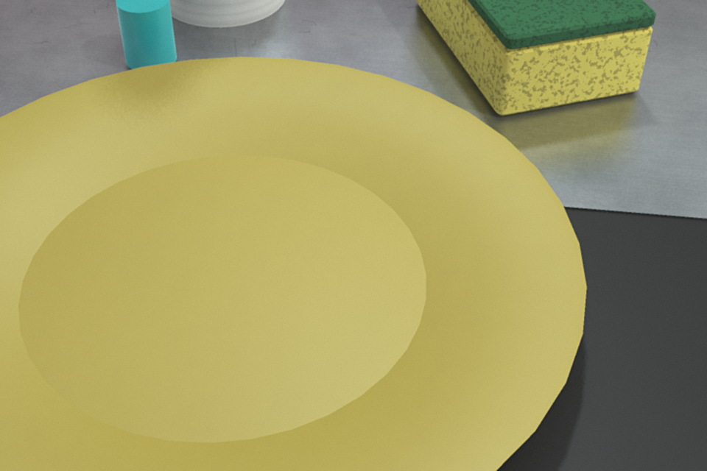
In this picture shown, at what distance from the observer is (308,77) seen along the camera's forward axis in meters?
0.403

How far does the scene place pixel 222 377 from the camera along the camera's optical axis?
0.990ft

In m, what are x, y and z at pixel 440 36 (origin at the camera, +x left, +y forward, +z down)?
(-0.040, 0.457, -0.091)

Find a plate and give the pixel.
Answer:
[275,276]

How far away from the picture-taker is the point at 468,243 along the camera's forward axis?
339 millimetres

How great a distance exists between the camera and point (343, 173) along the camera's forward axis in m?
0.375

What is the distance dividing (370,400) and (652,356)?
93 millimetres

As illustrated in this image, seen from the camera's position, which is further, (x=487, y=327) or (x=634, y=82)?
(x=634, y=82)

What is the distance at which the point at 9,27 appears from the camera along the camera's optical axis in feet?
1.510

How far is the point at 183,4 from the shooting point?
0.459m

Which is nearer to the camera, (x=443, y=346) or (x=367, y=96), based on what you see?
(x=443, y=346)

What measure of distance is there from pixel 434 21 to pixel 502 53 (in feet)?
0.245

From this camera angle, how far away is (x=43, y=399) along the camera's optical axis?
0.293 meters

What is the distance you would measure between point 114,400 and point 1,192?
0.103 meters

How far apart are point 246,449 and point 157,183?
127mm

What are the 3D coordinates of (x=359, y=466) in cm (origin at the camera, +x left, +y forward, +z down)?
(-0.2, 26.9, 6.2)

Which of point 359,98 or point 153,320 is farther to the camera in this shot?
point 359,98

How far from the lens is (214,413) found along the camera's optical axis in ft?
0.956
